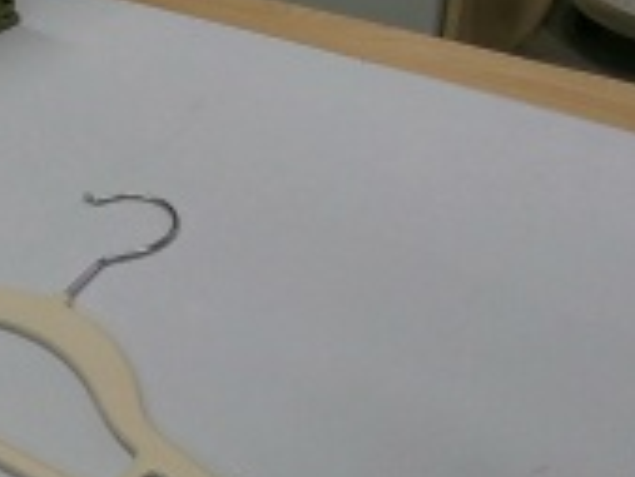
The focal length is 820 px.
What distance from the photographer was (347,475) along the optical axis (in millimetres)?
253

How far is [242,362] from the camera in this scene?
0.289 metres

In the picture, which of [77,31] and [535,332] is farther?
[77,31]

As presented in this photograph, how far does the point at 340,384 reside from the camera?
0.284 meters

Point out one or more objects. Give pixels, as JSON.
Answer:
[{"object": "beige hanger", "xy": [20, 313]}]

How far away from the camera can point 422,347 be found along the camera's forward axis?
30.1 centimetres

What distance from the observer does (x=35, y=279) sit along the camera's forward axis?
321 millimetres

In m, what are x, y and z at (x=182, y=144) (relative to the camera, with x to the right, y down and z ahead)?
(-0.069, -0.047, 0.411)

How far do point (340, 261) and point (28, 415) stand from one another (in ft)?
0.460

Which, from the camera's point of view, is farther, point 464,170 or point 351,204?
point 464,170

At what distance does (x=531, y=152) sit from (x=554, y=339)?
0.130 metres

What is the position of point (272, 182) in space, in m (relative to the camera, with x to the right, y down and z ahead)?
(-0.022, -0.026, 0.384)

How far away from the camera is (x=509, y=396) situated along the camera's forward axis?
28.4 cm

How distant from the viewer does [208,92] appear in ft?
1.495

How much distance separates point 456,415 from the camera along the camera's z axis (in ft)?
0.905

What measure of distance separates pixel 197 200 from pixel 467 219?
11.8 cm

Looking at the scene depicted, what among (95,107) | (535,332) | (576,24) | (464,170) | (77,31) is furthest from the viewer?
(576,24)

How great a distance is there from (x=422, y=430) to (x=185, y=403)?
0.257 feet
